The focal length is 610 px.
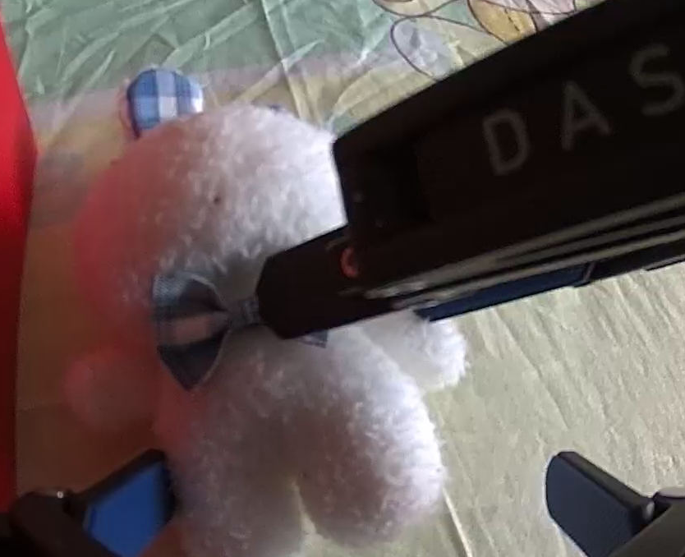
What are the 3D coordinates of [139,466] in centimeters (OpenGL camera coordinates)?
(-4.4, -4.0, -12.3)

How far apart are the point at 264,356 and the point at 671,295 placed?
166 mm

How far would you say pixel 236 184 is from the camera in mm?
136

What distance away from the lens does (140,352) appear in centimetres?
14.5

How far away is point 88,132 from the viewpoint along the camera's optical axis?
0.235 metres

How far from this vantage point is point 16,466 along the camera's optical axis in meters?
0.160

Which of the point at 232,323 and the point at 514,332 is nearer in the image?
the point at 232,323

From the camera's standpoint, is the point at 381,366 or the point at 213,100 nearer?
the point at 381,366

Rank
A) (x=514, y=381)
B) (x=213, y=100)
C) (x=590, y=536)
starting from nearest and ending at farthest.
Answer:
(x=590, y=536) → (x=514, y=381) → (x=213, y=100)

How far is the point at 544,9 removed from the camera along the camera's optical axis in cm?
31.9

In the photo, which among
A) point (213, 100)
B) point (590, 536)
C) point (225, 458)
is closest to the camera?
point (590, 536)

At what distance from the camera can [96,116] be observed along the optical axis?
0.791ft

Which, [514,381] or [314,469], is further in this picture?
[514,381]

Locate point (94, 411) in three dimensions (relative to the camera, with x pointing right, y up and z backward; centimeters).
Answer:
(-6.4, -3.3, -14.6)

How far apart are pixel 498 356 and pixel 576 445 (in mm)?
39

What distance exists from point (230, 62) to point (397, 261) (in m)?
0.232

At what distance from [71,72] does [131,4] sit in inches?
2.38

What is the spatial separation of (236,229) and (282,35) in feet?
0.587

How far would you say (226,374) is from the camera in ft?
0.442

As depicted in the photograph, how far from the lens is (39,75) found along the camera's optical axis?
25.5 cm

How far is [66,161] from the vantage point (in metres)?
0.226

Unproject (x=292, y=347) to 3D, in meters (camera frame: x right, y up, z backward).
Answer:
(-0.011, -0.016, -0.137)

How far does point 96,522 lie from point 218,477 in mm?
40
